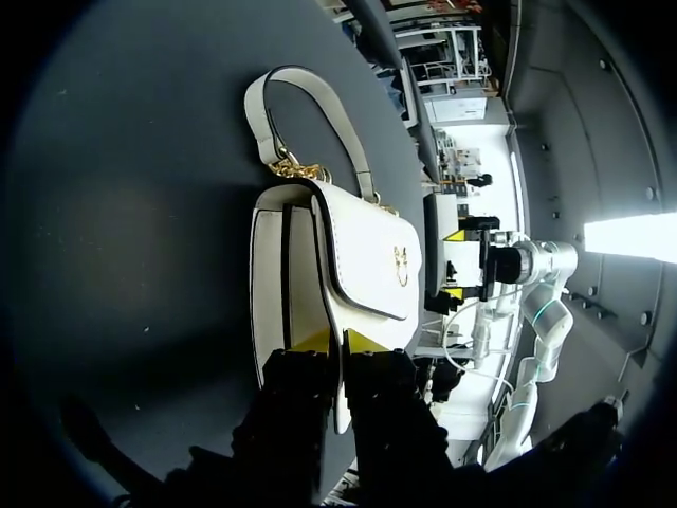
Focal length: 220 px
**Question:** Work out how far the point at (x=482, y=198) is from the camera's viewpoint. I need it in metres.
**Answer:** Around 4.220 m.

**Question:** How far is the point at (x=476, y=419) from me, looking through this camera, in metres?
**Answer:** The camera is 3.611 m from the point at (x=476, y=419).

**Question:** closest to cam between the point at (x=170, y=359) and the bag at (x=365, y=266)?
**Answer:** The nearer one is the point at (x=170, y=359).

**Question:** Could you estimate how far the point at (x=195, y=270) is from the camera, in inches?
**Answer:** Somewhere near 3.5 in.

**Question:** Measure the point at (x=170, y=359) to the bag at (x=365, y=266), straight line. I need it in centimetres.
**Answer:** Roughly 11.1 cm.

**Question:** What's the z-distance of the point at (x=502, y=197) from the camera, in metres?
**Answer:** About 3.969 m from the camera.

